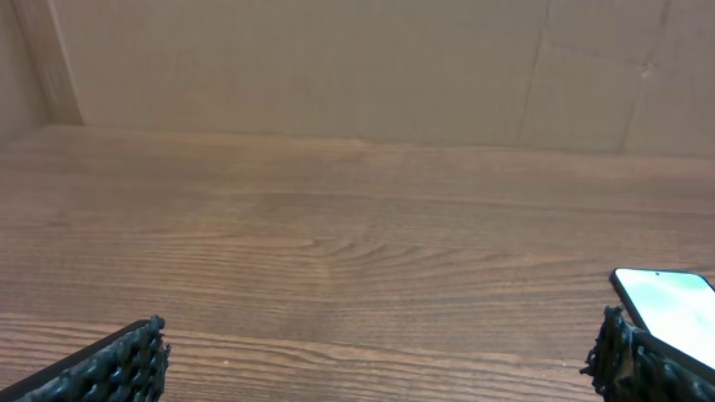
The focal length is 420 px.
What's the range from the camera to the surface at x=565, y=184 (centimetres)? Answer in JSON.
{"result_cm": 50.6}
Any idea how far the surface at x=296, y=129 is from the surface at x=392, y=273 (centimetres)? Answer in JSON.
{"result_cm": 33.3}
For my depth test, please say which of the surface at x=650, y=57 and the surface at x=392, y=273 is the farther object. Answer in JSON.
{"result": "surface at x=650, y=57"}
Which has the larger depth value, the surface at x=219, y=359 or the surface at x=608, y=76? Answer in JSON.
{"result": "surface at x=608, y=76"}
